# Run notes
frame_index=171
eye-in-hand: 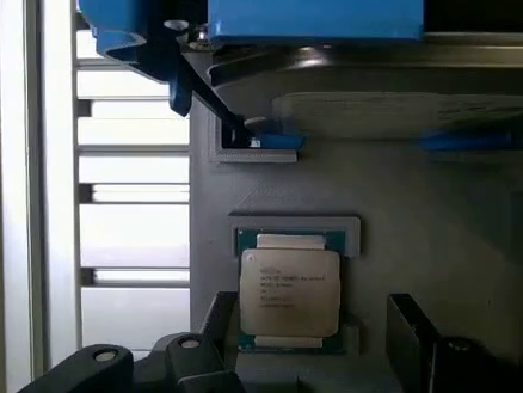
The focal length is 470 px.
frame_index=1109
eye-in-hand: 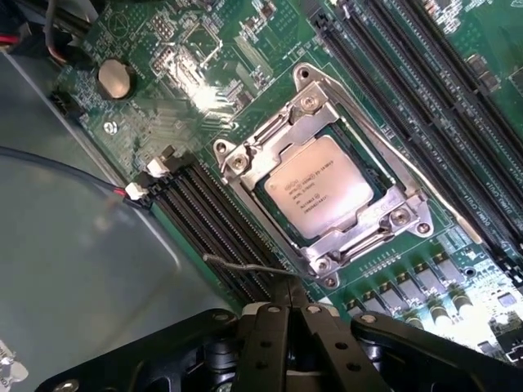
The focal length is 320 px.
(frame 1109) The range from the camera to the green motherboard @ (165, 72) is 172 mm.
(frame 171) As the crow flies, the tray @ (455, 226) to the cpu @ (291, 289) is 77 mm.
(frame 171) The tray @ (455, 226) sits 204 mm from the camera.
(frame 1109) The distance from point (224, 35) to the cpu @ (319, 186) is 88 mm.
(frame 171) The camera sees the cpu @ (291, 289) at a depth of 194 mm.
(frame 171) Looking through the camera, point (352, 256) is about 197 mm away.
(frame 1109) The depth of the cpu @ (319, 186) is 159 mm.
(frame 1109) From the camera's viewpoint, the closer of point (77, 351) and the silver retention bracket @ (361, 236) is point (77, 351).
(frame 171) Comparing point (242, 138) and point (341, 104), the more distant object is point (242, 138).
